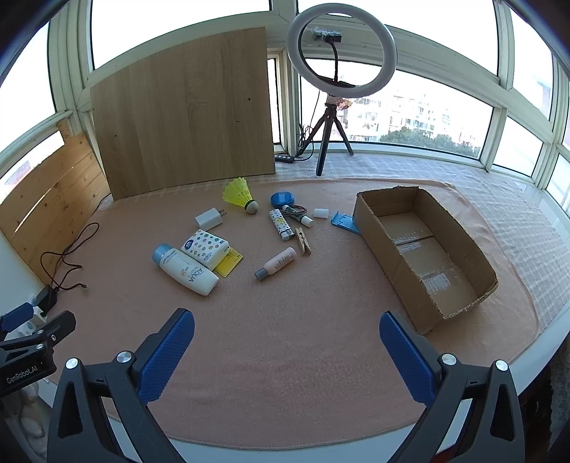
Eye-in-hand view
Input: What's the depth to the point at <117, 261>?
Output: roughly 37 centimetres
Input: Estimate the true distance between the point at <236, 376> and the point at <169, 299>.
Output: roughly 17 centimetres
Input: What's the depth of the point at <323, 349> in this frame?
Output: roughly 26 centimetres
